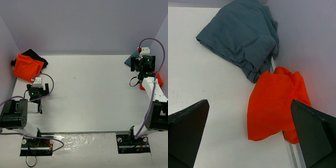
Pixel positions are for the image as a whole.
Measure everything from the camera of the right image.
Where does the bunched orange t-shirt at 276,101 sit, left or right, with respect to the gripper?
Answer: From what I can see, right.
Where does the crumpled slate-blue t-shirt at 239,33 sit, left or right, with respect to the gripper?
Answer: From what I can see, left.
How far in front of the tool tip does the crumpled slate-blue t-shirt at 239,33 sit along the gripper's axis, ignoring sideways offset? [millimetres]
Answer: I'd say 260 mm.
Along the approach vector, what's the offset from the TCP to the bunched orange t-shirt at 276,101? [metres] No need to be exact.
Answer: 0.10 m ahead.
